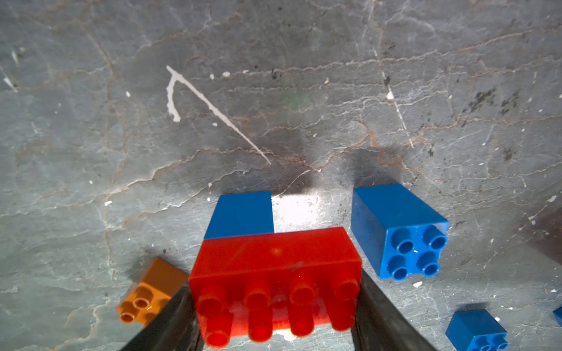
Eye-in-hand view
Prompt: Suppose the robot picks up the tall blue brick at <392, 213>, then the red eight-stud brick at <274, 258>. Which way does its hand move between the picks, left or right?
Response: left

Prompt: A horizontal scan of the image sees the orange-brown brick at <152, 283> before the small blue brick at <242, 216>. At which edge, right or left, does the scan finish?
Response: right

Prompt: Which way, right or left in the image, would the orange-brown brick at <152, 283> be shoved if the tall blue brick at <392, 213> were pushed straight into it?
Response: left

